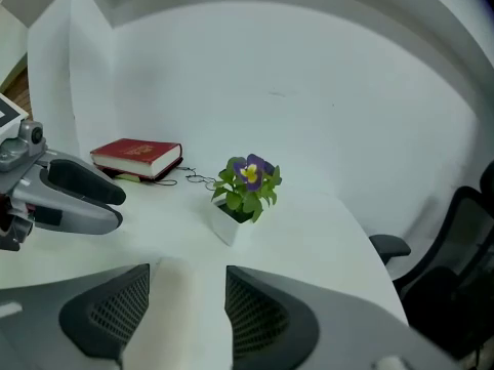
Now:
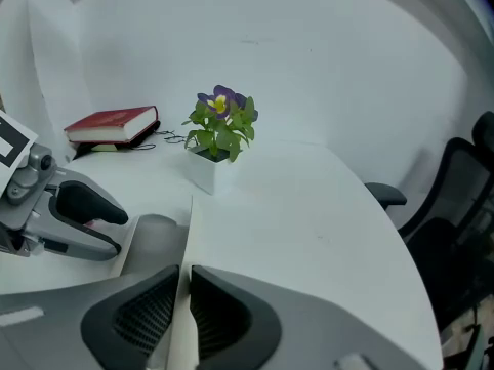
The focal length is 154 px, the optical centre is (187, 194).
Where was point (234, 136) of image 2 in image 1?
[259, 203]
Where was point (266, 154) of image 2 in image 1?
[281, 204]
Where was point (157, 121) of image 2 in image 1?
[180, 157]
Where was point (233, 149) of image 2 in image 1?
[256, 212]
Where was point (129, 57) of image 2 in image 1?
[161, 93]
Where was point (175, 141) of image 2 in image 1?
[196, 181]
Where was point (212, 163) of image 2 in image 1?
[236, 223]
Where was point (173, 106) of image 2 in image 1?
[197, 144]
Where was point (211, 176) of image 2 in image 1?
[233, 233]
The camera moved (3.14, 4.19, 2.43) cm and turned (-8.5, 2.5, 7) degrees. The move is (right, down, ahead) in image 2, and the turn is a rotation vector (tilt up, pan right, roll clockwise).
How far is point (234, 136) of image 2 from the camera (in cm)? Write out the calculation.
In image 1: (259, 203)
Lens distortion: small
Corrected for the turn = (259, 203) rotated by (8.5, -2.5, -7) degrees = (251, 172)
Parallax in y = 172 - 136 = 36 px
Pixels from centre = 172 - 194 = -22 px
Depth = (focal length * move down - pixels from centre * move ahead) / parallax = (154 * 4.19 - (-22) * 2.43) / 36 = (645.26 - (-53.46)) / 36 = 698.72 / 36 = 19.4 cm
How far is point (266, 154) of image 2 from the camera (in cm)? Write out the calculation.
In image 1: (281, 204)
Lens distortion: too large to triangulate
Depth ~ 34.6 cm
